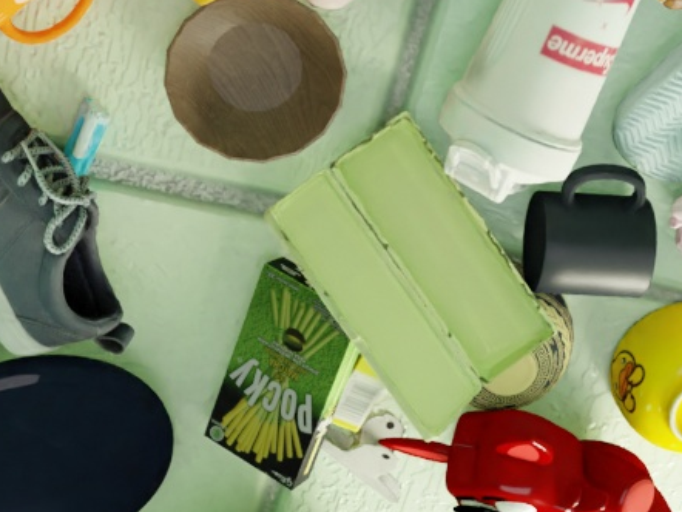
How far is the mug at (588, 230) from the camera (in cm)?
97.2
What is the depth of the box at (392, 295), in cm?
94.5
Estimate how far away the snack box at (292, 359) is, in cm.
100.8
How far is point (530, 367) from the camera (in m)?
0.99
